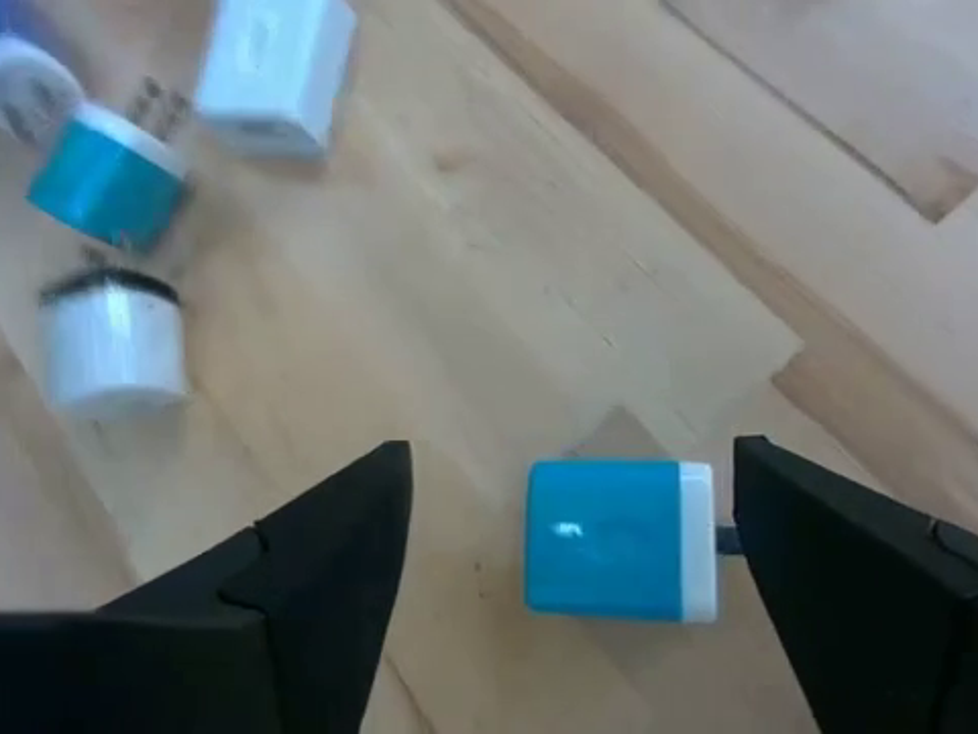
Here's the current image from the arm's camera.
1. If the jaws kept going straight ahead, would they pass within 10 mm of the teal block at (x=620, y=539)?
nope
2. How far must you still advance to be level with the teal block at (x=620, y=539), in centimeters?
Approx. 2.3 cm.
